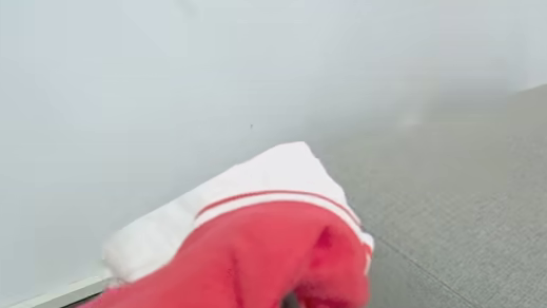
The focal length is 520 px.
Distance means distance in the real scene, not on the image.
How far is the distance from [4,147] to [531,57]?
1.254 m

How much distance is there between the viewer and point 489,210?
0.510 m

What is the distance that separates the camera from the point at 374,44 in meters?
0.891

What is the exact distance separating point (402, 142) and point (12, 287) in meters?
0.508

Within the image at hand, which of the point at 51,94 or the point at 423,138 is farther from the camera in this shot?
the point at 423,138

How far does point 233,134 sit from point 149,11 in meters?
0.237

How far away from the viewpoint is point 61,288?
67.5 centimetres

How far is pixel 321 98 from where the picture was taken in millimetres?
868

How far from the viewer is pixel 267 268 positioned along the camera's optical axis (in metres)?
0.091

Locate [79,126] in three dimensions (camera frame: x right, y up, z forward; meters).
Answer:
(-0.221, 0.032, 0.582)

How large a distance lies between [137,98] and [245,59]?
0.164 metres

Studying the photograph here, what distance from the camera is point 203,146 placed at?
73.3 cm

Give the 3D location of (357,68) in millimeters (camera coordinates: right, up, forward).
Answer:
(136, 139, 892)

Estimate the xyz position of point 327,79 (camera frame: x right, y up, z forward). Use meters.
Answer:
(0.082, 0.116, 0.851)

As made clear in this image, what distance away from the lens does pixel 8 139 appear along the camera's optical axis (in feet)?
1.737

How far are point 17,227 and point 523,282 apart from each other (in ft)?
1.746

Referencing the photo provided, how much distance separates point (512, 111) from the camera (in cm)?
72.4

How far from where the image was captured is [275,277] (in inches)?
3.54

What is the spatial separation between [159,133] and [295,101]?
0.244 m
